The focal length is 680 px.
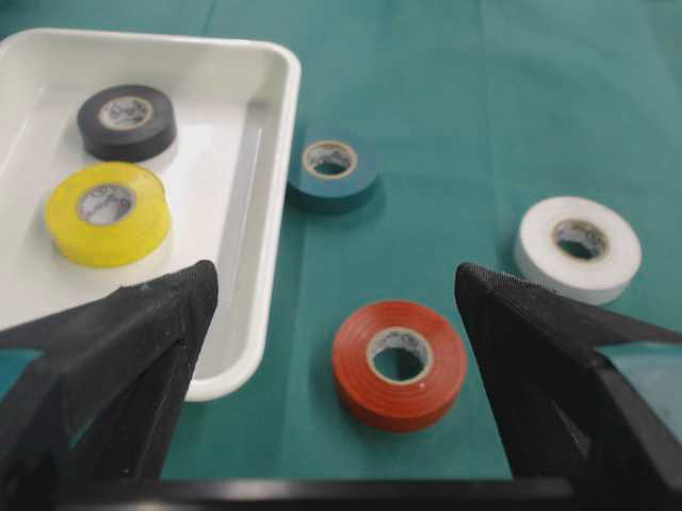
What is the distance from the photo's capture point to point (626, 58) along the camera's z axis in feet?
1.928

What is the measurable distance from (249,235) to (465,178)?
0.165m

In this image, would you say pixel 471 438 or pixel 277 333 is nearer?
pixel 471 438

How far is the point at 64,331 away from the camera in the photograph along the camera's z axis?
111mm

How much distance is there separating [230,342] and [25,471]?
0.305m

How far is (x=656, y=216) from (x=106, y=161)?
389 millimetres

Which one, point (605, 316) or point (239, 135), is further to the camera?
point (239, 135)

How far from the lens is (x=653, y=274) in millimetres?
441

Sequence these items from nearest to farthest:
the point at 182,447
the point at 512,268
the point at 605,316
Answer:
1. the point at 605,316
2. the point at 182,447
3. the point at 512,268

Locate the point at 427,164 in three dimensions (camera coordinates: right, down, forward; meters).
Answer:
(0.070, -0.063, 0.495)

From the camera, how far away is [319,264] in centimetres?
43.5

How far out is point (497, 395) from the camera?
138 millimetres

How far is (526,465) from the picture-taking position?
4.87 inches

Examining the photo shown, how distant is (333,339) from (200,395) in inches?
3.88

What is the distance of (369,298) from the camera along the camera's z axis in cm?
42.0

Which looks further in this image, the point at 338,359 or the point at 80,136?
the point at 80,136

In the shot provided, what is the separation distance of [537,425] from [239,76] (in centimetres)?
43.3

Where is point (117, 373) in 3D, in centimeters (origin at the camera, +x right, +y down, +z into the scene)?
(-3.5, 2.0, 11.0)

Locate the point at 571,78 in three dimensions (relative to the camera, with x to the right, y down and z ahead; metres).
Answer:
(0.201, -0.145, 0.566)

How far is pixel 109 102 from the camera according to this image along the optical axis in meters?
0.488

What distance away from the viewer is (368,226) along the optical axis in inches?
17.97

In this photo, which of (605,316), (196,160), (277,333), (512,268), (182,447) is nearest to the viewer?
(605,316)

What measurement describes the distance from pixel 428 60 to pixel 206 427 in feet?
1.189
